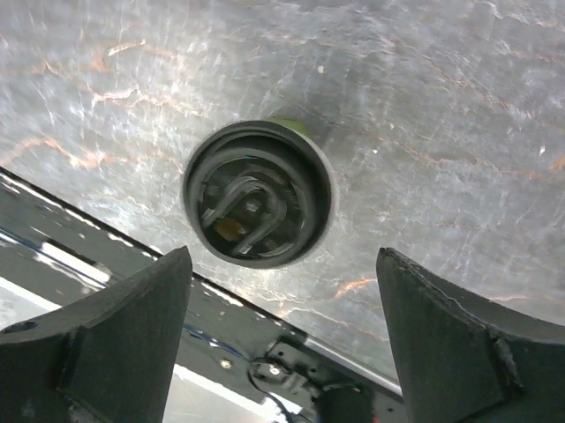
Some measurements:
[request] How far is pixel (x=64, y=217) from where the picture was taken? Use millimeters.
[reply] about 372 mm
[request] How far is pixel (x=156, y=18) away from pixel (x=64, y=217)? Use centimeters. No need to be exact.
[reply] about 21 cm
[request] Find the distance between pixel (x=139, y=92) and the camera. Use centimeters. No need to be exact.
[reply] about 32 cm
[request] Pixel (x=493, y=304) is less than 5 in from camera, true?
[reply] yes
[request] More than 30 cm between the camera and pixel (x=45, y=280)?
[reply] yes
